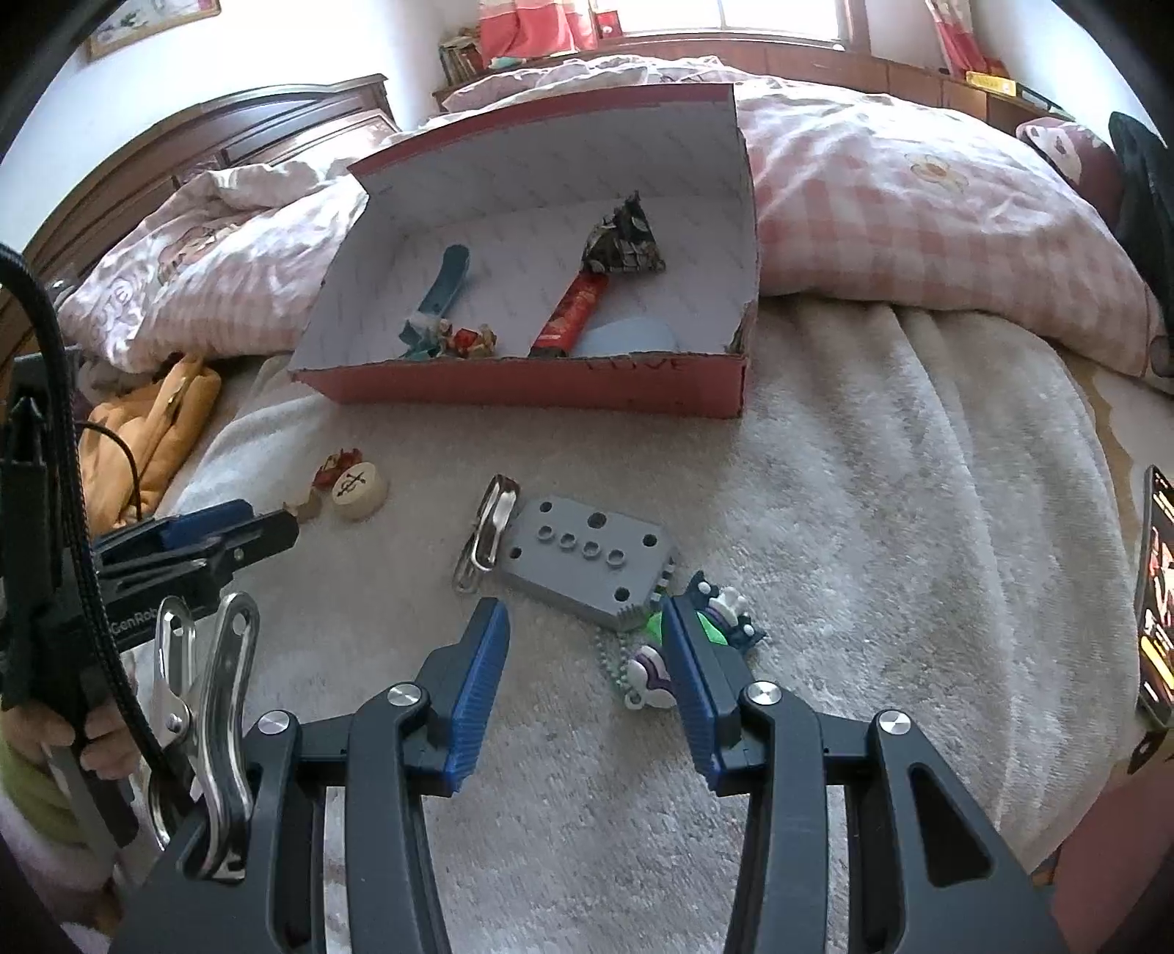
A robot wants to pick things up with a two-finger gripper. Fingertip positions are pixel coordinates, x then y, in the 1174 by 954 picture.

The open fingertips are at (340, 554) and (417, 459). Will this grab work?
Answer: No

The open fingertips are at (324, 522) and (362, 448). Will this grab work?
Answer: Yes

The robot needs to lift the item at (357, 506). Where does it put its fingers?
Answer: [[321, 516], [384, 451]]

